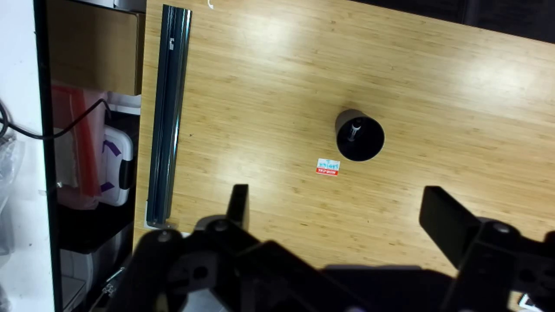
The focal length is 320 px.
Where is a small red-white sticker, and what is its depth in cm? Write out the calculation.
Position in the image: (326, 166)
Opposite edges: (317, 165), (339, 169)
Apparent size = √((339 − 317)² + (169 − 165)²) = 22 px
Physical size ≈ 5.3 cm
Depth = focal length × physical size ÷ apparent size = 320 × 5.3 ÷ 22 = 77.1 cm
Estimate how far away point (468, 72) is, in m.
0.660
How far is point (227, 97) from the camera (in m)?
0.719
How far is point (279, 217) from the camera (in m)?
0.817
